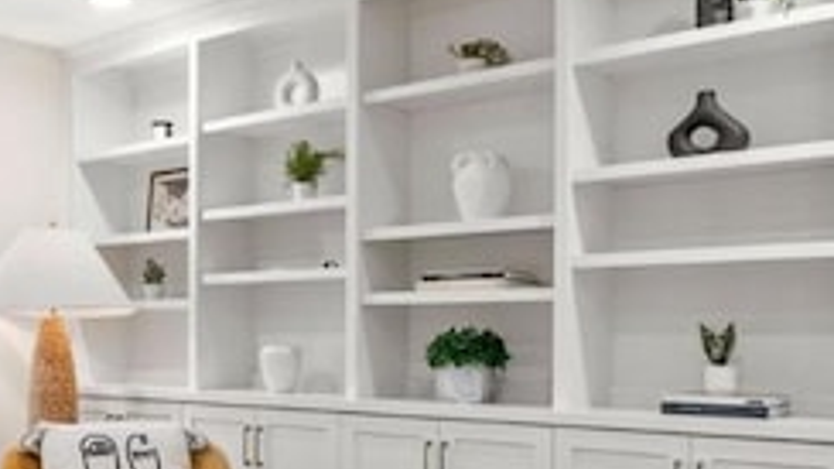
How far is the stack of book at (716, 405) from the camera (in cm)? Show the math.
Edges: (659, 405), (789, 407)
Real span ≈ 37.6 cm
Span in pixels = √((789 − 659)² + (407 − 405)²) = 130 px
Focal length ≈ 1070 px
Depth = focal length × real span / span in pixels = 1070 × 37.6 / 130 = 309.5 cm
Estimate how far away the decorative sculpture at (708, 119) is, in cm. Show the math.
Edges: (665, 137), (751, 137)
Real span ≈ 26.2 cm
Span in pixels = 751 − 665 = 86 px
Depth = focal length × real span / span in pixels = 1070 × 26.2 / 86 = 326.0 cm
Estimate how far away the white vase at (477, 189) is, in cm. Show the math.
Edges: (481, 149), (481, 221)
Real span ≈ 25.0 cm
Span in pixels = 221 − 149 = 72 px
Depth = focal length × real span / span in pixels = 1070 × 25.0 / 72 = 371.5 cm
